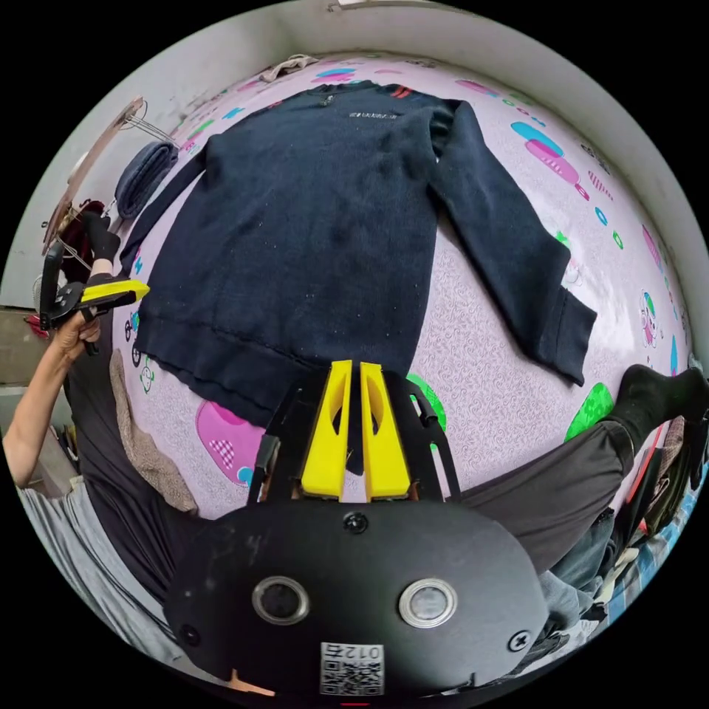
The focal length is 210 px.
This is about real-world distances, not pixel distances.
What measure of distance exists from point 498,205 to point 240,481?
74.2 cm

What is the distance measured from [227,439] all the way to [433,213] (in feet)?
1.843

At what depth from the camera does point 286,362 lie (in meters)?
0.321

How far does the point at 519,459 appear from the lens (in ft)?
0.896

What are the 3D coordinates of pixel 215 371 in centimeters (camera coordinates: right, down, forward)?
(-25.4, 1.8, 33.7)

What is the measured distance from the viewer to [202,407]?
1.142 feet

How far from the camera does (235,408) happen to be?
33.3cm

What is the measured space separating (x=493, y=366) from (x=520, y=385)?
0.212 ft

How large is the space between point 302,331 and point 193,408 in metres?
0.291

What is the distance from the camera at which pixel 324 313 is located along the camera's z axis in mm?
313

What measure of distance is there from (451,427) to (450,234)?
1.068ft

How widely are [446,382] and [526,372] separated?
15.5 centimetres

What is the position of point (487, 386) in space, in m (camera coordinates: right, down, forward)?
(0.215, 0.040, 0.288)

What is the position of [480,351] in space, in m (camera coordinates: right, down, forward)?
(0.202, -0.015, 0.292)

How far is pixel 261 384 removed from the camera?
32.6cm

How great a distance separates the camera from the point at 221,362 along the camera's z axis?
1.104ft

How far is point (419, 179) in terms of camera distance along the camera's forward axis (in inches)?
11.59

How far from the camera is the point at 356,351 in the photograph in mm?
305
